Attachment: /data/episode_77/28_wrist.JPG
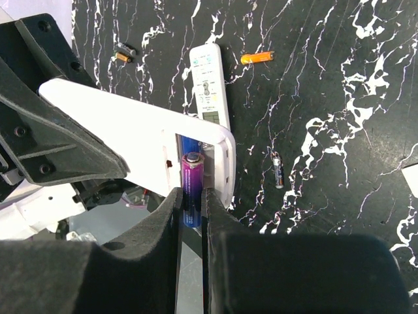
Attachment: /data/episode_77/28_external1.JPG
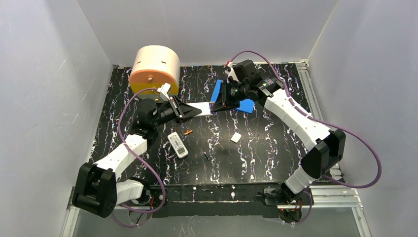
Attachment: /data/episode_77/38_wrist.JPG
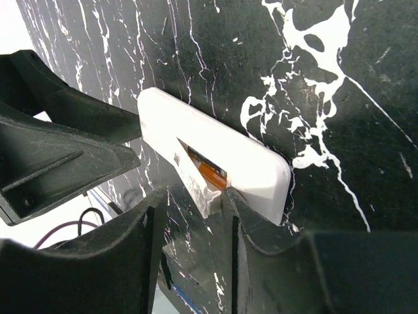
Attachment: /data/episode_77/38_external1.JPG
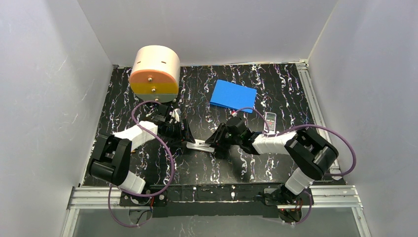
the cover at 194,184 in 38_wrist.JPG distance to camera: 15.9 cm
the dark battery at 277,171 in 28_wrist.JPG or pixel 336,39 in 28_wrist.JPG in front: pixel 336,39 in 28_wrist.JPG
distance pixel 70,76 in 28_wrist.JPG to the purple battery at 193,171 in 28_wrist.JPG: 11.9 cm
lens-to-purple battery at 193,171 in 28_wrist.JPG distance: 13.3 cm
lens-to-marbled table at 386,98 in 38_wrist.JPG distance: 9.5 cm
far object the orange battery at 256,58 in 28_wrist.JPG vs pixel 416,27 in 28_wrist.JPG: the orange battery at 256,58 in 28_wrist.JPG
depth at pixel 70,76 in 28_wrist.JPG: 18.8 cm
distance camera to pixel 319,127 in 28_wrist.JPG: 33.8 cm
